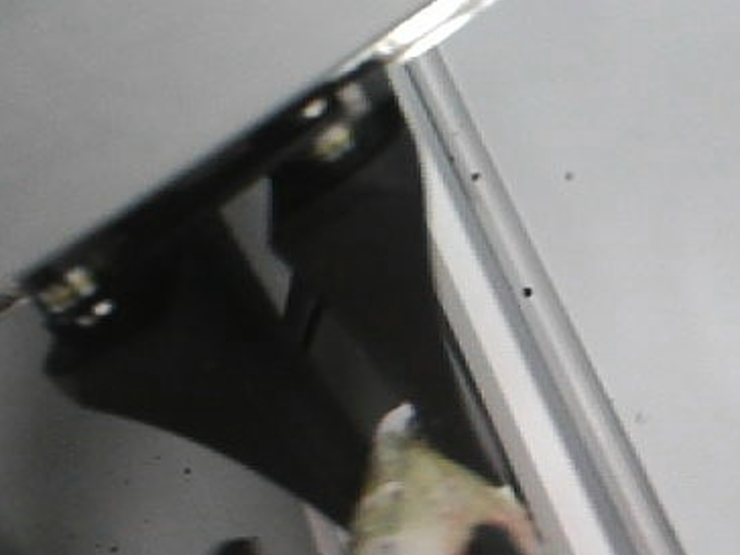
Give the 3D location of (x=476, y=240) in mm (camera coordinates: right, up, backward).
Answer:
(40, 14, -379)

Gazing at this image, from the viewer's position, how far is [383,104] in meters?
0.14

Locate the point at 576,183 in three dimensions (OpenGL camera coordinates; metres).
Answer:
(0.063, 0.028, -0.305)

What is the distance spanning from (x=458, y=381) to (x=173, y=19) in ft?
0.37

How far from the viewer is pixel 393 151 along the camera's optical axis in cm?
14.1

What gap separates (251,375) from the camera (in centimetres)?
15.3

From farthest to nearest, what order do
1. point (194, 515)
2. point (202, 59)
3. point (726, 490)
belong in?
point (194, 515) → point (726, 490) → point (202, 59)

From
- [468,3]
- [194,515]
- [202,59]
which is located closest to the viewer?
[202,59]

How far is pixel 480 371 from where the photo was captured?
36.2 cm

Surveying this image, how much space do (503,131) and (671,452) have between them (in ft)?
0.39

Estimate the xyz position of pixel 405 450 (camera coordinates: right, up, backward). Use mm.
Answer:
(6, -28, -162)

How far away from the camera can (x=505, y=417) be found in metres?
0.35

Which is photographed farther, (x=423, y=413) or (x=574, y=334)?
(x=574, y=334)

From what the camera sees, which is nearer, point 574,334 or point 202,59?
point 202,59

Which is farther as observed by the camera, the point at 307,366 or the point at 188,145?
the point at 307,366

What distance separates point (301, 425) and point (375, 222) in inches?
1.44

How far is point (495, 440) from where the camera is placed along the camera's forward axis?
36.4 cm

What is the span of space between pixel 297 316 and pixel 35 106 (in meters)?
0.11

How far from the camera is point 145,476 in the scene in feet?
3.92

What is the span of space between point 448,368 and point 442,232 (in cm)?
22.4

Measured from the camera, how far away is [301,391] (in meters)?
0.16

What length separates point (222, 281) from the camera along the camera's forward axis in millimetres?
146
